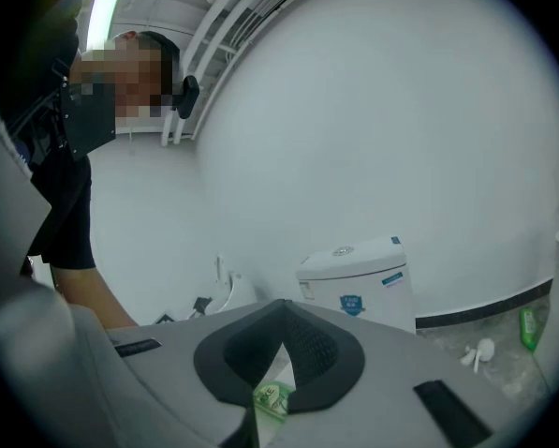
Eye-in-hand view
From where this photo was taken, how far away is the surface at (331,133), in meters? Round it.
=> 0.51 meters
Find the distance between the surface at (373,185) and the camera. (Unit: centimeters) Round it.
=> 44 centimeters
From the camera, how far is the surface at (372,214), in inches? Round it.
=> 18 inches
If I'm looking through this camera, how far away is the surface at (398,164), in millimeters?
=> 371 millimeters
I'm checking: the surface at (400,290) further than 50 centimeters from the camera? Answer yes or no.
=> no
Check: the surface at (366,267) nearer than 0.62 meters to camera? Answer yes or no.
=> yes
